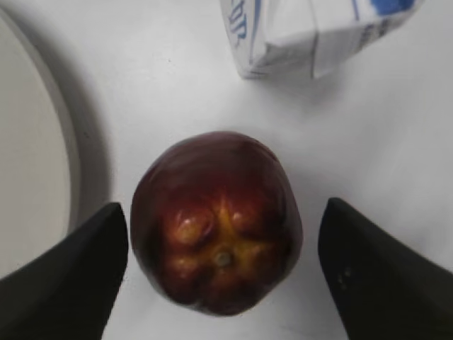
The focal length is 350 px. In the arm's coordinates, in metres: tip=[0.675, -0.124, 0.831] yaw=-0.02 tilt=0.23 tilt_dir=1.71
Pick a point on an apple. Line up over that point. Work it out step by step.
Apple: at (215, 219)
Spot straight below the gripper: (224, 230)
Error right in the image ≈ -0.001 m
Error up in the image ≈ 0.014 m
Image right, in the arm's axes = (cos(yaw), sin(yaw)) = (cos(-0.02), sin(-0.02)) = (1.000, -0.020)
Image up, in the arm's axes = (-sin(yaw), cos(yaw)) = (0.020, 1.000)
Move = error right × image right + error up × image up = -0.001 × (1.000, -0.020) + 0.014 × (0.020, 1.000) = (-0.001, 0.014) m
Goal = tip + move = (0.675, -0.124) + (-0.001, 0.014) = (0.674, -0.110) m
Length of the move = √((-0.001)² + 0.014²) = 0.014 m
Lined up already (within 0.02 m)? 0.014 < 0.02, so yes
